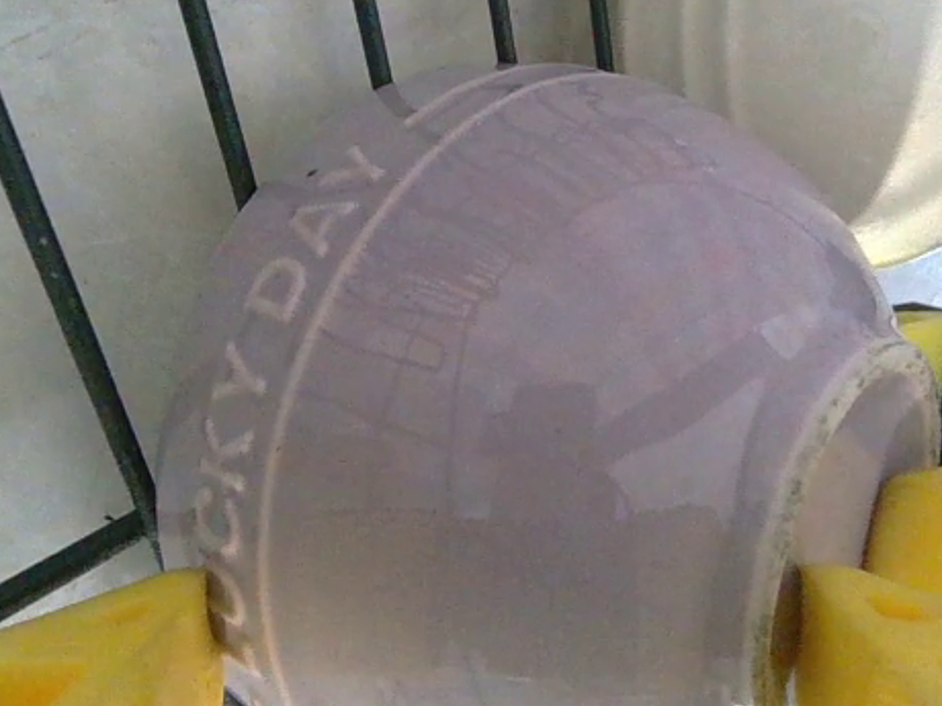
from the fingertips, is the pale pink bowl at column 529, row 434 under 11 millimeters away
True or false? false
